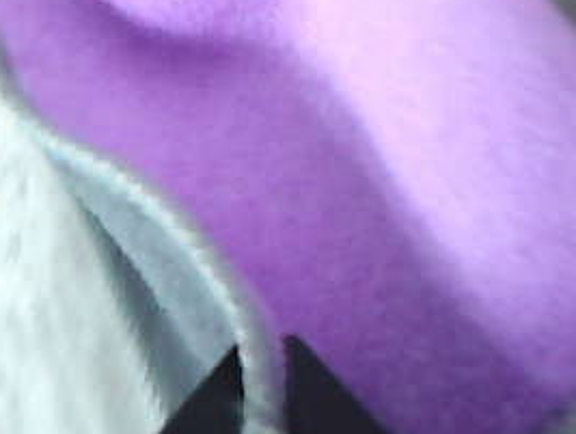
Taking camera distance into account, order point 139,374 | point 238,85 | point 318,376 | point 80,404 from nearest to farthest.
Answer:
point 318,376 → point 238,85 → point 139,374 → point 80,404

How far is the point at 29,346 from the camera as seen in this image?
299 millimetres

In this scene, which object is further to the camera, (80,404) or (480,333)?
(80,404)

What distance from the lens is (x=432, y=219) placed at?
135mm

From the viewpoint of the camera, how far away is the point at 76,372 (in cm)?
27.0

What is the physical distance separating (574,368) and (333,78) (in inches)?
2.39

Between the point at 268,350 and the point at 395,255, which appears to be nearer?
the point at 268,350

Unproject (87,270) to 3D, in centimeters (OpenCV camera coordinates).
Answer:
(-5.5, 1.5, 26.7)

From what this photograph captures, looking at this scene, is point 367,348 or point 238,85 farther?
point 238,85

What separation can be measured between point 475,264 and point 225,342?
0.111ft

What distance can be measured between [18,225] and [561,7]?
216 millimetres

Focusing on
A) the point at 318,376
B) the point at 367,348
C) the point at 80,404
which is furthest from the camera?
the point at 80,404

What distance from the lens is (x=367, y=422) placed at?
103 millimetres

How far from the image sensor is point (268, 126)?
0.158 metres

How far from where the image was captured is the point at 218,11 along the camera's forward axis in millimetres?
172

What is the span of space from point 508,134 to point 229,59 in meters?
0.058

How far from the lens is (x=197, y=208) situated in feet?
0.504

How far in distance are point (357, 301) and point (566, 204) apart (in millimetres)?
33

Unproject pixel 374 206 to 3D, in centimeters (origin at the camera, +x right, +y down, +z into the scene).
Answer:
(1.3, -0.2, 14.3)

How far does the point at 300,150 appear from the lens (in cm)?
15.3

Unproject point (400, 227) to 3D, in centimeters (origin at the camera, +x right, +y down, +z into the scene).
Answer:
(1.6, 0.1, 13.9)

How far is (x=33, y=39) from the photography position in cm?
17.1
